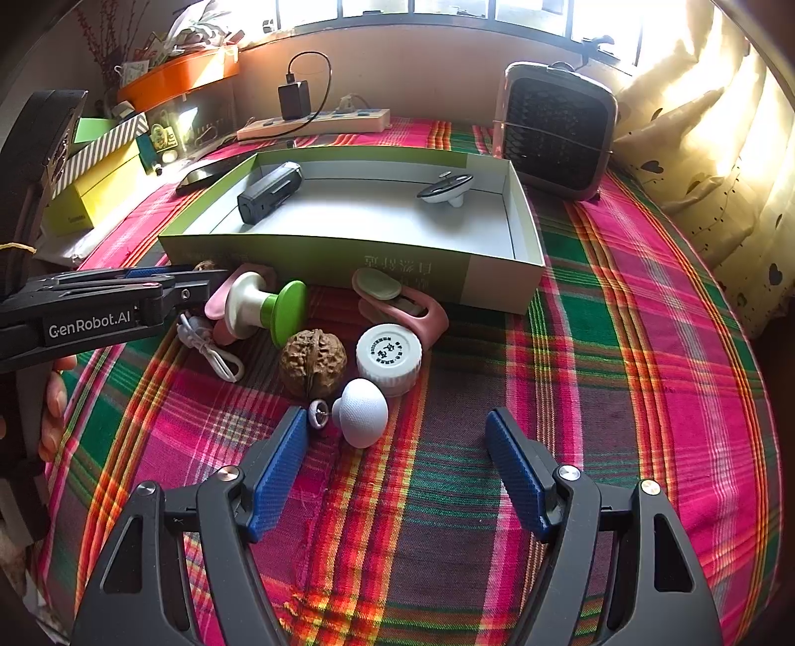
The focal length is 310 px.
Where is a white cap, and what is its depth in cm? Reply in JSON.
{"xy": [387, 351], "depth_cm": 12.2}
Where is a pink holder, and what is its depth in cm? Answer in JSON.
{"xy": [429, 326], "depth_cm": 13.0}
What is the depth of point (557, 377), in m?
0.13
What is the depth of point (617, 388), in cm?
12.8
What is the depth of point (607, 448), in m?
0.11
